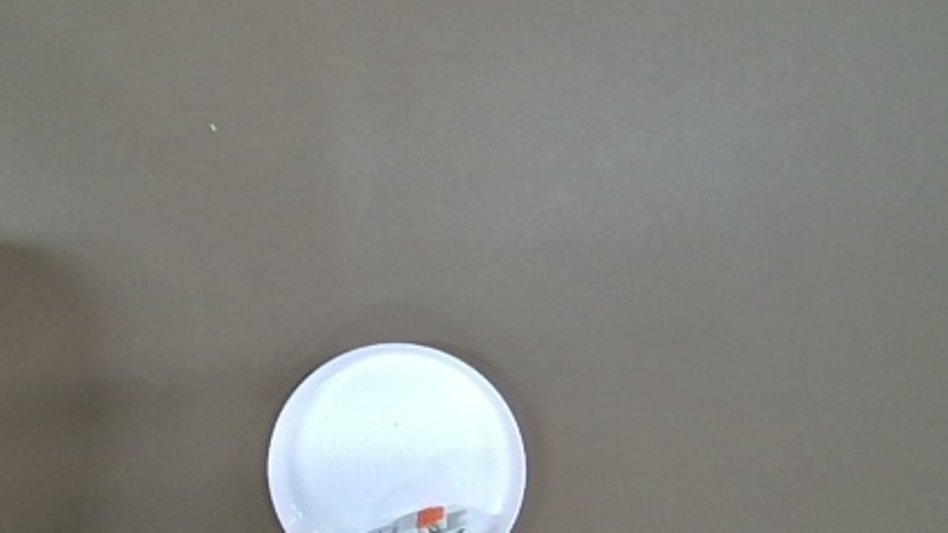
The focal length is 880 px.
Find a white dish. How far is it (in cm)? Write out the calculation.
Location: (391, 430)
Opposite edges: (269, 469), (524, 469)
Size in the image = 524 - 269 = 255 px
Actual size ≈ 18.3 cm
Distance = focal length * actual size / size in the image = 880 * 18.3 / 255 = 63.2 cm
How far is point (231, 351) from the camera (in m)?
0.638
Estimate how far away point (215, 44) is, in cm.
61.4
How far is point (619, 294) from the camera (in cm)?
62.2
